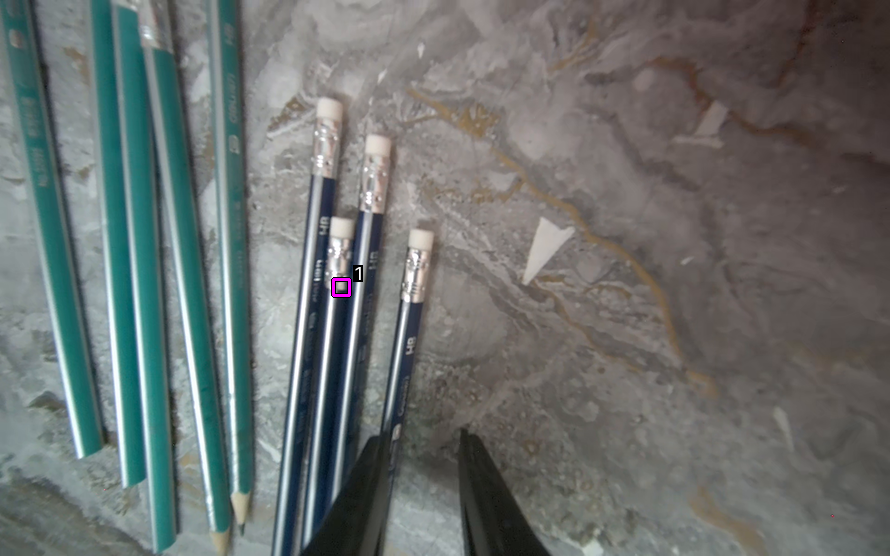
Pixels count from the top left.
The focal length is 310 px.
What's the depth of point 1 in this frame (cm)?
roughly 9 centimeters
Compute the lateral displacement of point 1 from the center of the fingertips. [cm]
left by 3 centimeters
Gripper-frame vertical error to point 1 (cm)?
up by 4 centimeters
